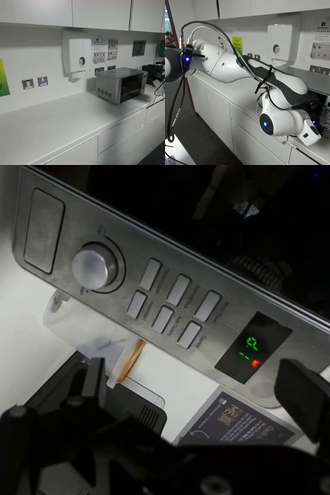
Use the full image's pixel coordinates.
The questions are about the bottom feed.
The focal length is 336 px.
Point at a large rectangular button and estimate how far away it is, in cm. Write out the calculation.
Position in the image: (43, 230)
Endpoints: (38, 268), (48, 194)
Apparent span = √((48 − 38)² + (268 − 194)²) = 75 px
Real span ≈ 5.8 cm
Depth = focal length × real span ÷ apparent span = 336 × 5.8 ÷ 75 = 26.0 cm
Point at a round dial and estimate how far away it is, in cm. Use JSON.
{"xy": [94, 265], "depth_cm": 22.8}
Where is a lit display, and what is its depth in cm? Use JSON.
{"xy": [253, 348], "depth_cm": 21.9}
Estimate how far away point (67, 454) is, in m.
0.11
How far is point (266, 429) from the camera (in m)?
0.85
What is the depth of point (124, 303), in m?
0.25
